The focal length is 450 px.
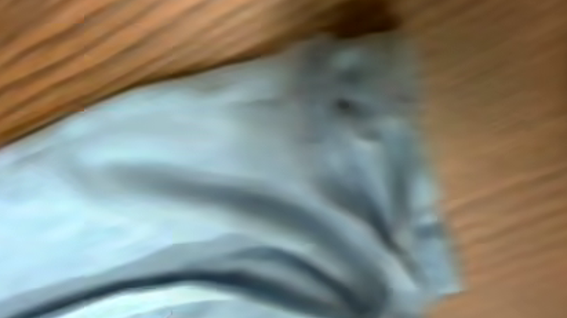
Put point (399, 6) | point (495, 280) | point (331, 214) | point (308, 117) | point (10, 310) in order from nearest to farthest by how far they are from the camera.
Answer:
point (399, 6), point (308, 117), point (331, 214), point (495, 280), point (10, 310)

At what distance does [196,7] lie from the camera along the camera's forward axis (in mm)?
175

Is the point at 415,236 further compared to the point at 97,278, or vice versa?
the point at 97,278

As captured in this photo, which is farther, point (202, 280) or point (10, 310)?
point (10, 310)

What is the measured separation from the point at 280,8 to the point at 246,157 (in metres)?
0.07

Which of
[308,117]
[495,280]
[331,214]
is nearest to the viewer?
[308,117]

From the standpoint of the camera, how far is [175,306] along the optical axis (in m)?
0.26

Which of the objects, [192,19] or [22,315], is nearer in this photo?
[192,19]

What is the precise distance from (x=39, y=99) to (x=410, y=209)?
0.18 metres

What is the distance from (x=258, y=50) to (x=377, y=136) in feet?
0.20

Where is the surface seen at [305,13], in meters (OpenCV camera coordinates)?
(0.008, -0.056, 0.174)

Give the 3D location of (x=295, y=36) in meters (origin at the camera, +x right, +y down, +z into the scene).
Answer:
(0.005, -0.048, 0.179)

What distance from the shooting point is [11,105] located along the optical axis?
0.659ft

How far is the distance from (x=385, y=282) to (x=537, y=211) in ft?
0.26

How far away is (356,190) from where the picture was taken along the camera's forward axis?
0.21 m

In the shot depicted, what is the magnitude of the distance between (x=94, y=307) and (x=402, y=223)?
0.19 metres

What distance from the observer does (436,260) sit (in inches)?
9.06

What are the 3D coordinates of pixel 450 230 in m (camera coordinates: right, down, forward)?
(0.082, 0.036, 0.225)

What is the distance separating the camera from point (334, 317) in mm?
248

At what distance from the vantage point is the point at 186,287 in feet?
0.80

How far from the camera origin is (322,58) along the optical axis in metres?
0.18

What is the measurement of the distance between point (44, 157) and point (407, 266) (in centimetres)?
18.6

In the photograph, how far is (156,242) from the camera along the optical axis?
23.0 cm
